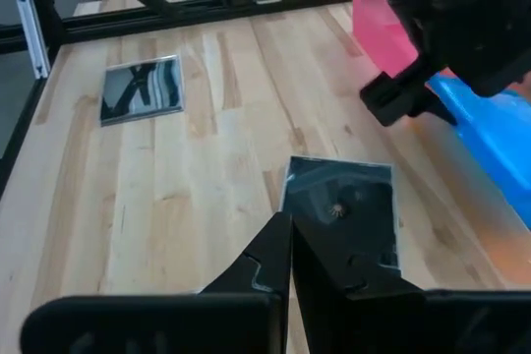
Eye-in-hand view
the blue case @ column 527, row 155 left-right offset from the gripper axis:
Right by 0.255m.
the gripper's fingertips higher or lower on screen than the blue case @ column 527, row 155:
Lower.
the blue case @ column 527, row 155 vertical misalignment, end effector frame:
Down by 0.040m.
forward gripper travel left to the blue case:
0.212m.
